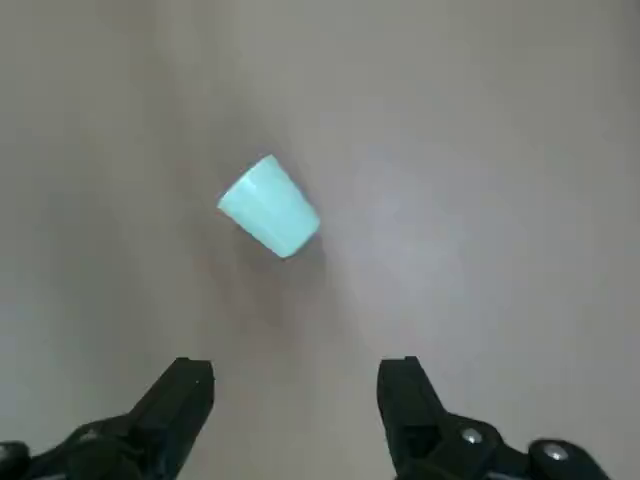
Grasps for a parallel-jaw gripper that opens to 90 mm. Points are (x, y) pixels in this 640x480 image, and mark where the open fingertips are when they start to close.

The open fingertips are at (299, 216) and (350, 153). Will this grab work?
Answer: No

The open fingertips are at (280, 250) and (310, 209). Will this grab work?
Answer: No

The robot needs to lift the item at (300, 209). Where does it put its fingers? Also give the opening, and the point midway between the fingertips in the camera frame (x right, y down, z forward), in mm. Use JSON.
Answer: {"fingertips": [[243, 242], [308, 182]], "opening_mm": 88, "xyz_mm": [-47, -31, 386]}

